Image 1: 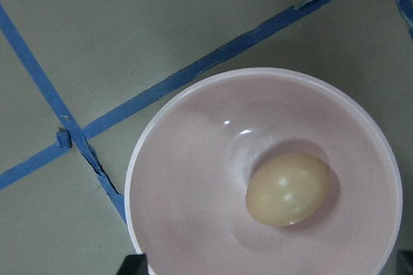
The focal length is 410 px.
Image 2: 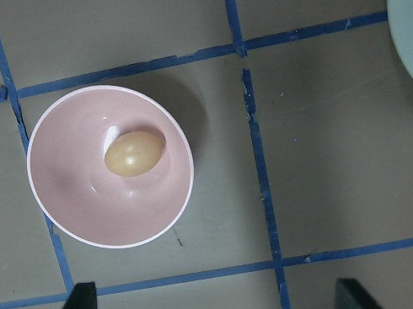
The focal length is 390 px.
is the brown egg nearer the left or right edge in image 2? Left.
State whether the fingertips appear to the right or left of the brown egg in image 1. Left.
